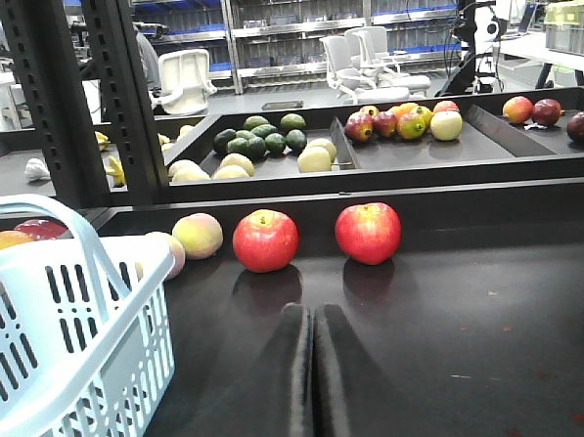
**Question:** Using the camera on my hand, how far up or down is the basket at (88,361) from where I point? (in cm)
**Answer:** 13.5 cm down.

**Question:** How far forward must the end effector still travel before its fingertips draw even with the basket at (88,361)? (in cm)
**Answer:** About 17.1 cm.

**Question:** Am I to the right of the basket at (88,361), meaning I should slide left? Reply YES or NO.
**Answer:** YES.

